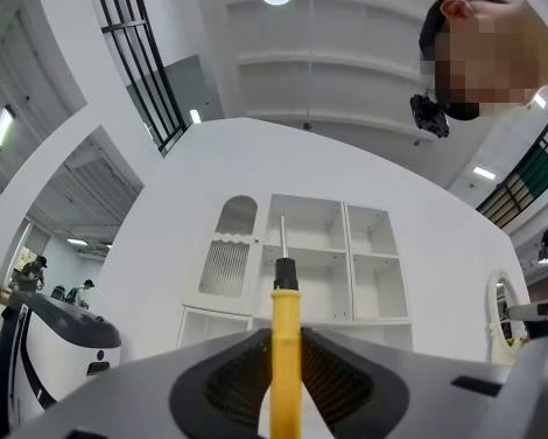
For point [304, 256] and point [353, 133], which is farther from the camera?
point [353, 133]
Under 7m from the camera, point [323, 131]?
yes
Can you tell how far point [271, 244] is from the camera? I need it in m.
around 0.79m
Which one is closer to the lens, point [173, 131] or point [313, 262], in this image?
point [313, 262]
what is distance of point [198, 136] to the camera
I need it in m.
around 2.16m
